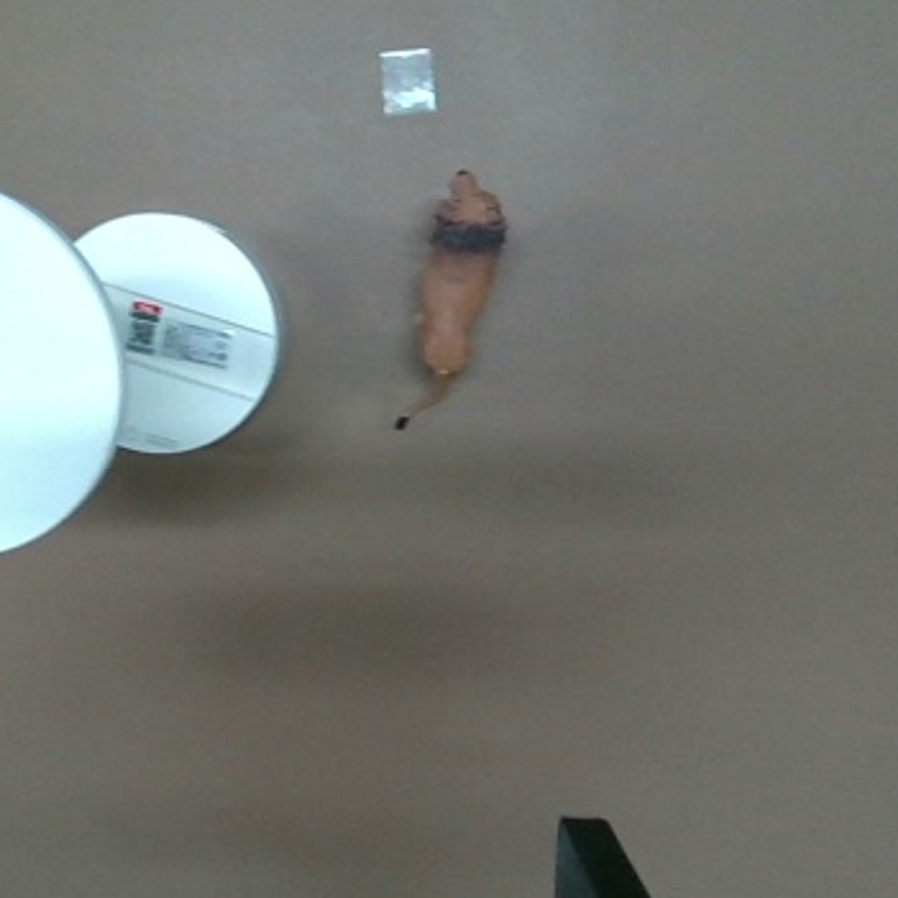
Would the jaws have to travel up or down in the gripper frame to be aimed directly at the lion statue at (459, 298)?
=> up
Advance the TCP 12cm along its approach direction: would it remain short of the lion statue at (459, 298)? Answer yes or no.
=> yes
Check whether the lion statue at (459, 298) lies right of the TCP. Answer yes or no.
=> yes
